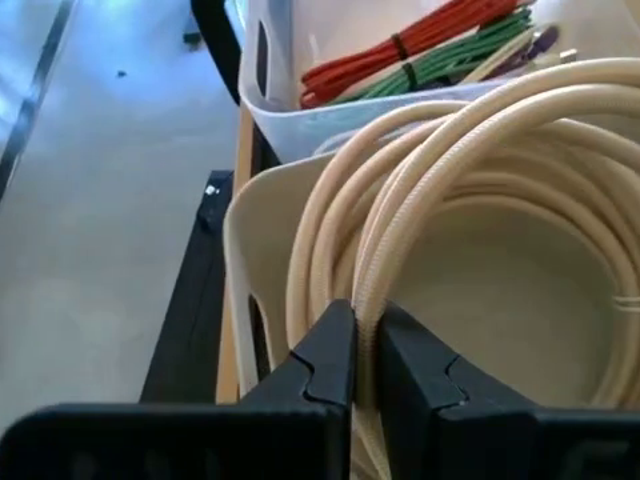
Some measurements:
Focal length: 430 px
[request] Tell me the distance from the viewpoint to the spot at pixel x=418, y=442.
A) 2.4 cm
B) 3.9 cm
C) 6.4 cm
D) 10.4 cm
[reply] C
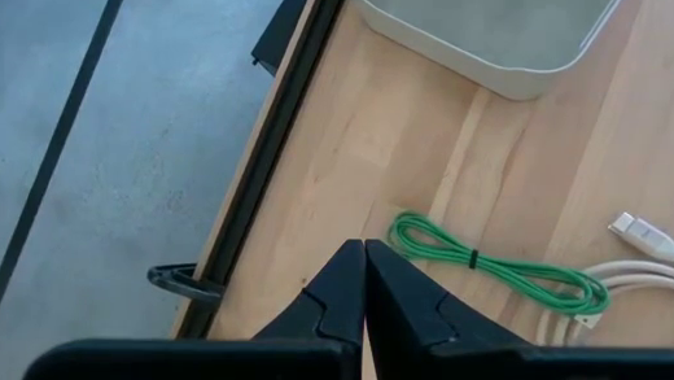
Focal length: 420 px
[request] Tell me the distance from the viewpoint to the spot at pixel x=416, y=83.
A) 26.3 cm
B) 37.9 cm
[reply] B
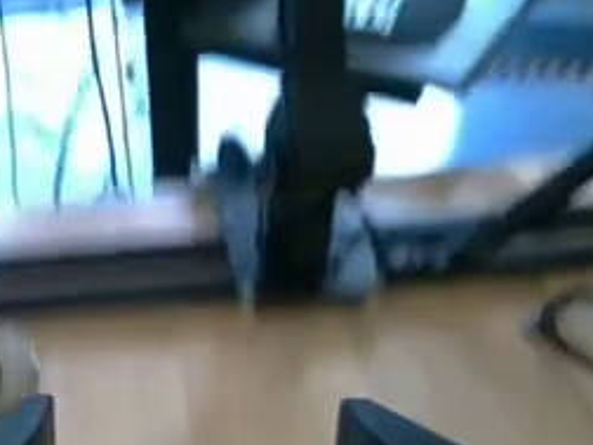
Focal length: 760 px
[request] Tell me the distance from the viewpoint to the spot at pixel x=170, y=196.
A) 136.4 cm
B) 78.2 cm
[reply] B
